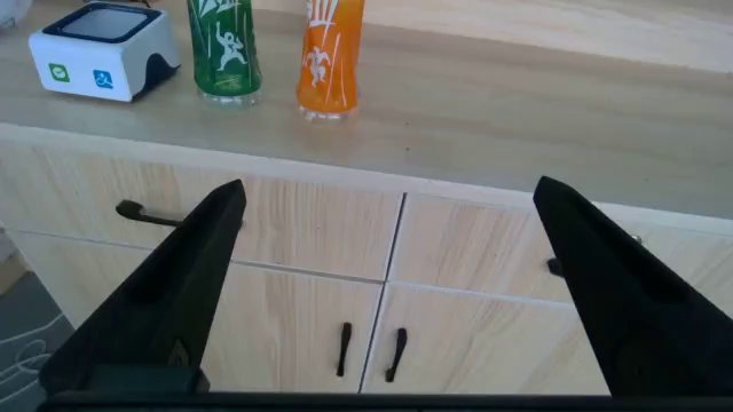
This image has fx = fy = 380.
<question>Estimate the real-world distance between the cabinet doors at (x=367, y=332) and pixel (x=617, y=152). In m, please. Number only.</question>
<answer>0.388</answer>
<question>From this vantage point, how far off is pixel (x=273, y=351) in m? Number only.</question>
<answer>0.604</answer>
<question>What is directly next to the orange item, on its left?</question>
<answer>A green item with white figures on it stands just to the left of the orange one.</answer>
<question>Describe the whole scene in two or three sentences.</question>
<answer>A pale wood-grain cabinet with black handles fills most of the view, with drawers above and doors below. On its top, toward the left, are a small white device with a dark-rimmed top and two colourful items, one green and one orange, with white figures on them. Two black gripper fingers reach in from the lower left and right, and some pale cables lie on a grey floor at the lower left.</answer>
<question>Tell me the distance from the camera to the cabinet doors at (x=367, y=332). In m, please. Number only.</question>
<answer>0.533</answer>
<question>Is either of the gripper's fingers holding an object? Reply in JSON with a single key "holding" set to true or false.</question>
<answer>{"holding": false}</answer>
